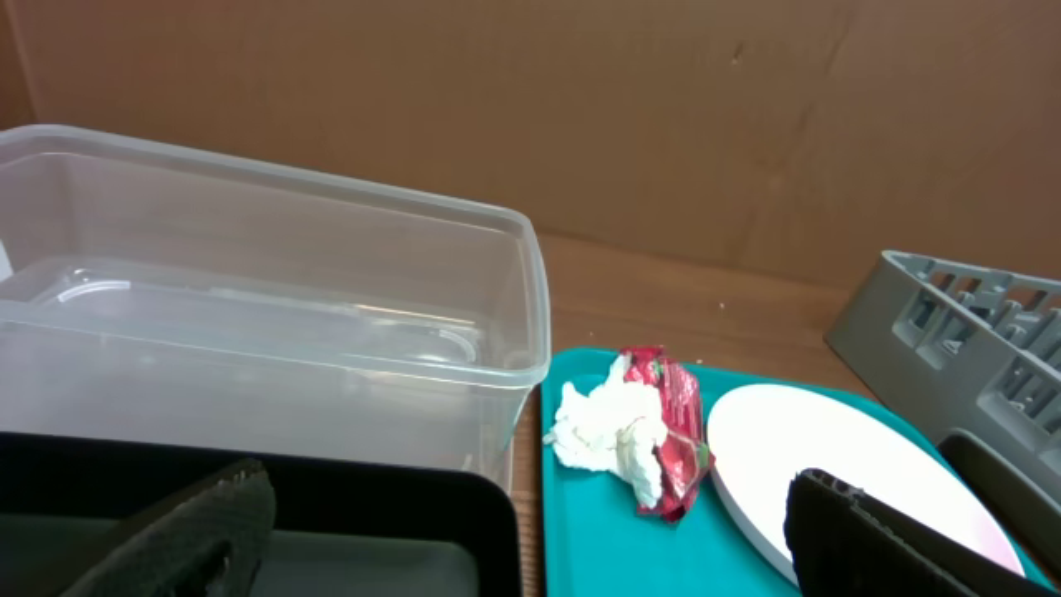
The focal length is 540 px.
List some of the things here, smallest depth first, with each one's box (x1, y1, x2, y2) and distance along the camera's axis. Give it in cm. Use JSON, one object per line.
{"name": "black plastic bin", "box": [0, 433, 522, 597], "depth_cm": 25.5}
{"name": "teal tray", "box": [540, 348, 950, 597], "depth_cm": 28.4}
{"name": "red snack wrapper", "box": [620, 347, 715, 522], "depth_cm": 31.9}
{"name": "crumpled white tissue", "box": [544, 357, 668, 509], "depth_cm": 32.8}
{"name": "white plate", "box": [708, 385, 1023, 582], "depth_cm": 37.3}
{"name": "clear plastic container", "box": [0, 126, 550, 488], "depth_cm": 37.4}
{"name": "gray dish rack", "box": [826, 250, 1061, 569], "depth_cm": 41.3}

